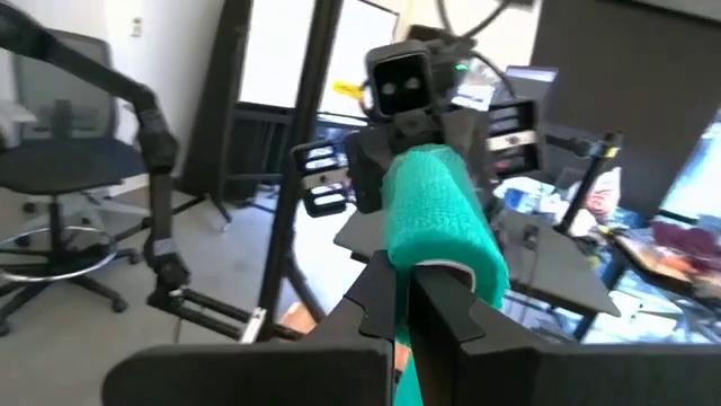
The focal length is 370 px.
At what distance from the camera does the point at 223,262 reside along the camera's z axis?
2307 mm

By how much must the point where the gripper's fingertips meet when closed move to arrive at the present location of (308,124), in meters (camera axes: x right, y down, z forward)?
(-0.111, -0.153, 0.506)

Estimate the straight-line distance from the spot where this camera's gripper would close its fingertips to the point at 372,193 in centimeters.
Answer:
13.3

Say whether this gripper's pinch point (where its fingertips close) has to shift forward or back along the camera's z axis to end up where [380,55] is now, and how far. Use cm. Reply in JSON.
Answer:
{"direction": "forward", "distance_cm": 14.2}

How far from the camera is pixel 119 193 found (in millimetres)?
2731

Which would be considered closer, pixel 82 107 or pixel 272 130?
pixel 82 107

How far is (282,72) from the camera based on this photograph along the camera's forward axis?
2704 mm

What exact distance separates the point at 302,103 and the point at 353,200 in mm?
390

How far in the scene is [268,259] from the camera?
2.340ft

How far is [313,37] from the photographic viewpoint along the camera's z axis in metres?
0.568

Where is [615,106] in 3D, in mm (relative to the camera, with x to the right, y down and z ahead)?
(1999, -786, 2899)

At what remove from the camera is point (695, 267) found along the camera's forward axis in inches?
76.12

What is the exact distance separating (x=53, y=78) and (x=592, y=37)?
11.848ft

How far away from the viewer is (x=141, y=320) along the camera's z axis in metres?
1.713

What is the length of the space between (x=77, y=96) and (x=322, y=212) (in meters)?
2.519

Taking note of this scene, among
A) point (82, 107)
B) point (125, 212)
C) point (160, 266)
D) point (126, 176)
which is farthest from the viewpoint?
point (125, 212)

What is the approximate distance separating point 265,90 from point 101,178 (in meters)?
1.339

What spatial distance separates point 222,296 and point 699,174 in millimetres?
3704

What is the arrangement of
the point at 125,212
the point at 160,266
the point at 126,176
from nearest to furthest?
the point at 160,266
the point at 126,176
the point at 125,212

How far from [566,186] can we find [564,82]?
0.844 metres

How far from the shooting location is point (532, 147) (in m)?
0.262

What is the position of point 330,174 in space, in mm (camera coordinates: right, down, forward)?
(-26, -21, 256)

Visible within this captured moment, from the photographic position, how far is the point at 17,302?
155.1cm

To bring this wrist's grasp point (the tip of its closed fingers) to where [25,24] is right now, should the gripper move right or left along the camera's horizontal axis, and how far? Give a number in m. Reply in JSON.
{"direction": "left", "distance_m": 0.416}

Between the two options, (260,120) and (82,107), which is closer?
(82,107)

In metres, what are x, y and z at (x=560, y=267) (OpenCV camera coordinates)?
(0.588, 0.193, 1.100)
